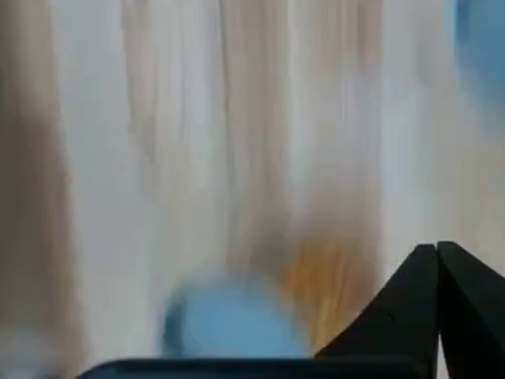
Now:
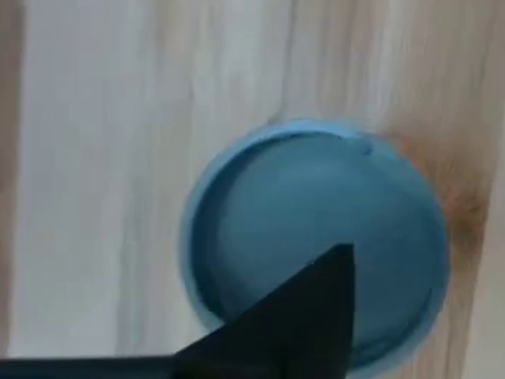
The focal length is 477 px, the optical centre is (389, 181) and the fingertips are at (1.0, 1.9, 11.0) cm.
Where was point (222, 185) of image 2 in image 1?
[179, 313]
